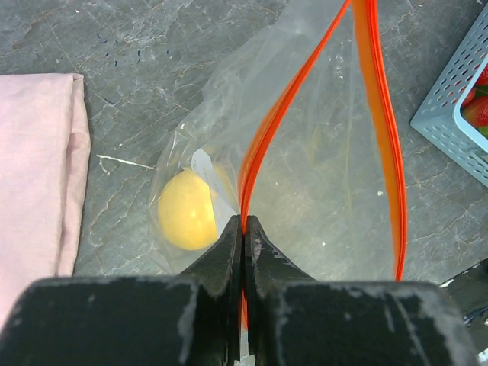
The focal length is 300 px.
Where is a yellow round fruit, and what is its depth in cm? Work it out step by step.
Position in the image: (185, 211)
Endpoints: (179, 173), (191, 249)
Size in the image = sqrt((191 - 179)**2 + (249 - 173)**2) = 77 px
True size ~ 7.8 cm
Distance = focal length * true size / size in the image = 300 * 7.8 / 77 = 30.4 cm
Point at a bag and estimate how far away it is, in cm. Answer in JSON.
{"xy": [321, 175], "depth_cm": 36.5}
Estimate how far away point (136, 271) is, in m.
0.338
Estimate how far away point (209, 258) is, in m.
0.091
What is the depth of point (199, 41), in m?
0.339
